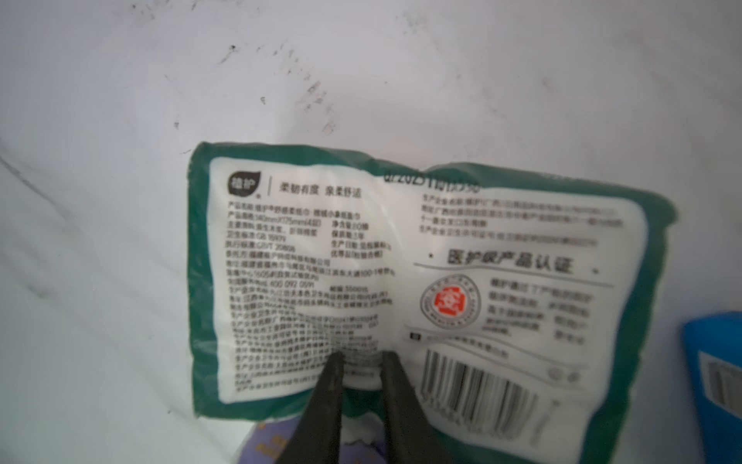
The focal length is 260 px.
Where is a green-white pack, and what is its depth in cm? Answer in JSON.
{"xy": [490, 271], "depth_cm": 7.2}
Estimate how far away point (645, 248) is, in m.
0.066
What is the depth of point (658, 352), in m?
0.122
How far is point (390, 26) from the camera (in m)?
0.127
